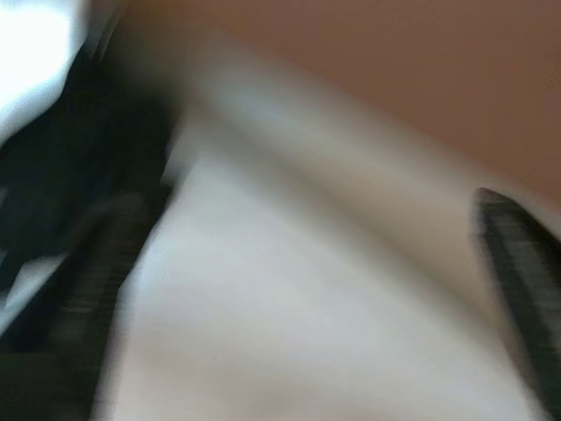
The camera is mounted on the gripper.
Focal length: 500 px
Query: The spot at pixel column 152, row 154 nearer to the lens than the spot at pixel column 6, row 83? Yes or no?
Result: No.
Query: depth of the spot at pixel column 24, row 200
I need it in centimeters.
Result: Looks like 50.4 centimeters.
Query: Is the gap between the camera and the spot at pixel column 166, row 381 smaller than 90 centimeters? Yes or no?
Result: Yes.
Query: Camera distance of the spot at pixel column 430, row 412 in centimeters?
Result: About 44.3 centimeters.
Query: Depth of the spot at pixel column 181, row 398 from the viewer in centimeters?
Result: Its depth is about 45.0 centimeters.
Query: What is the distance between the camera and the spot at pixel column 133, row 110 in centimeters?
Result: 56.0 centimeters or so.
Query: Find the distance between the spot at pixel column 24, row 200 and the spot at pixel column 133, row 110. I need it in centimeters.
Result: I'd say 15.4 centimeters.
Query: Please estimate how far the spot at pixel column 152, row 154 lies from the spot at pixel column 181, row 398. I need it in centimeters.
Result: Straight line: 25.7 centimeters.
